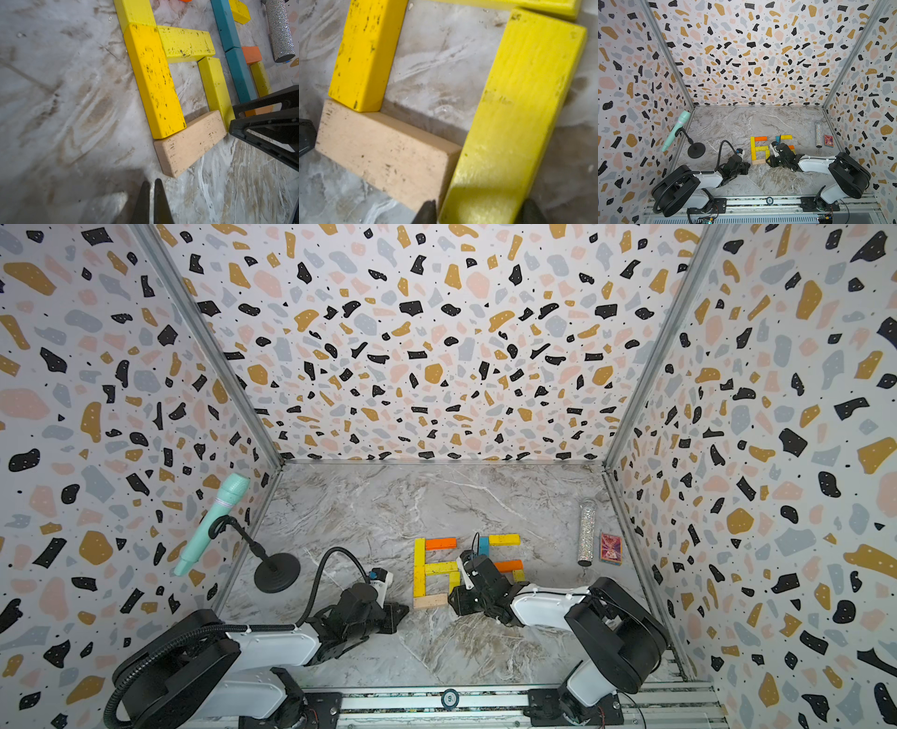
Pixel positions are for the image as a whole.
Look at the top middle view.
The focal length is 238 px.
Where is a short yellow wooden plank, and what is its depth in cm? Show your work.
Position in the image: (512, 118)
Opposite edges: (472, 123), (545, 150)
Span in pixels = sqrt((545 - 472)^2 + (150 - 123)^2) = 78 px
True span ≈ 3.0 cm
Depth = focal length * true span / span in pixels = 238 * 3.0 / 78 = 9.2 cm
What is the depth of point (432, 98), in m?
0.12
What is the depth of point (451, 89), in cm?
11.9
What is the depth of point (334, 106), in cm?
13.4
